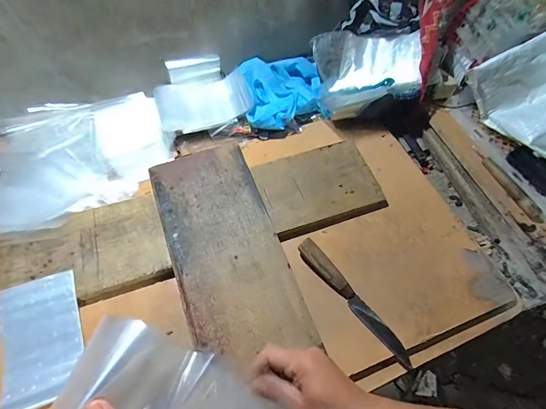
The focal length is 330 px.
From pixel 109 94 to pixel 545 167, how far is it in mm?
912

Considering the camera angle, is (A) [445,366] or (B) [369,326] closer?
(B) [369,326]

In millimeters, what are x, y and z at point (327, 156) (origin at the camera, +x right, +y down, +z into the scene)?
(113, -101, 696)

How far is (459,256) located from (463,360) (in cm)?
85.6

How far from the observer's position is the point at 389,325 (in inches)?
22.06

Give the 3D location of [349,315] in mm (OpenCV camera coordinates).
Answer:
(129, 186, 559)

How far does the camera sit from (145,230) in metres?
0.61

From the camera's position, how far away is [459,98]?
0.77 meters

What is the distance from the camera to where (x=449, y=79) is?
0.78 meters

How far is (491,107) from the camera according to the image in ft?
2.31

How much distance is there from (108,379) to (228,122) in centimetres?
57.3

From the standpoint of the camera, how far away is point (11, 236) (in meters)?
0.59

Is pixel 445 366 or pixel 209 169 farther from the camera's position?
pixel 445 366

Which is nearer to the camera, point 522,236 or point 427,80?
point 522,236

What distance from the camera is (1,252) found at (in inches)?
22.73

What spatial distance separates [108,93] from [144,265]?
402 millimetres

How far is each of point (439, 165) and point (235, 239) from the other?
501mm

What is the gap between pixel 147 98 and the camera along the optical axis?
2.482ft

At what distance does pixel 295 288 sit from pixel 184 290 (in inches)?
6.98

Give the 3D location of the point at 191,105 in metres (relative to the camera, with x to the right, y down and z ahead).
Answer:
(-0.179, -0.220, 0.737)

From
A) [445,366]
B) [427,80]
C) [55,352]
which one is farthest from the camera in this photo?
[445,366]

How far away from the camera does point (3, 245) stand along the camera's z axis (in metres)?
0.58

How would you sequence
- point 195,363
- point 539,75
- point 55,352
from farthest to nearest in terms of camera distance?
point 539,75
point 55,352
point 195,363
